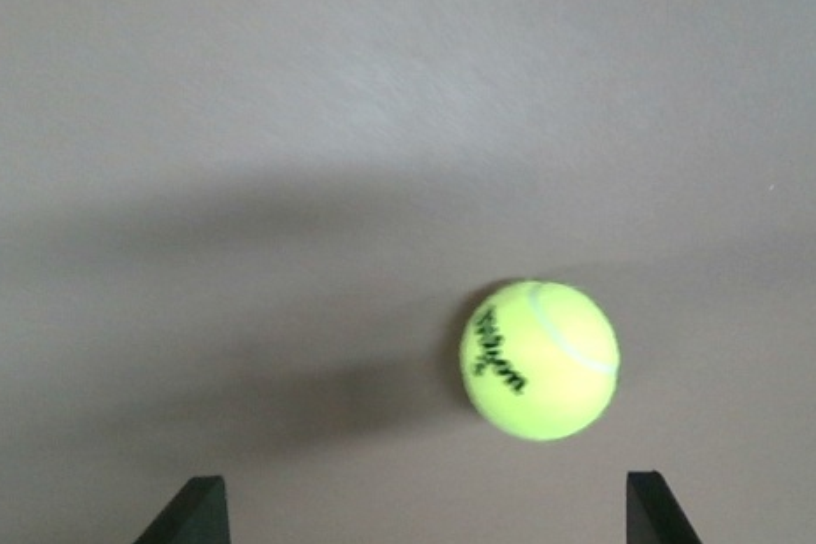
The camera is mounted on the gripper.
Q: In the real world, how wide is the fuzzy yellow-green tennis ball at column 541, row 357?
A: 2.6 inches
